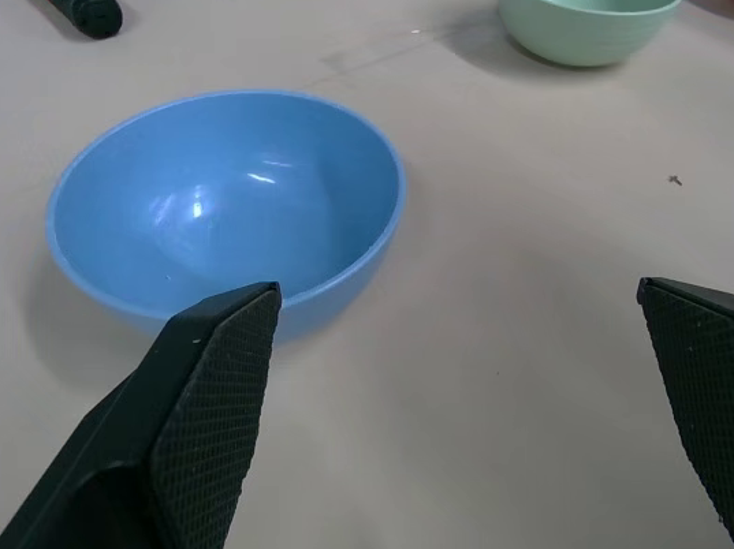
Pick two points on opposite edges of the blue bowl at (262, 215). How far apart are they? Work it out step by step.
Actual span ≈ 13.6 cm
Edge pixels: (50, 199), (397, 226)
Span in pixels = √((397 - 50)² + (226 - 199)²) = 348 px
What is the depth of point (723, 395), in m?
0.077
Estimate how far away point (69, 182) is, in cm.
21.8
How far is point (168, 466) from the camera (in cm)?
5.9
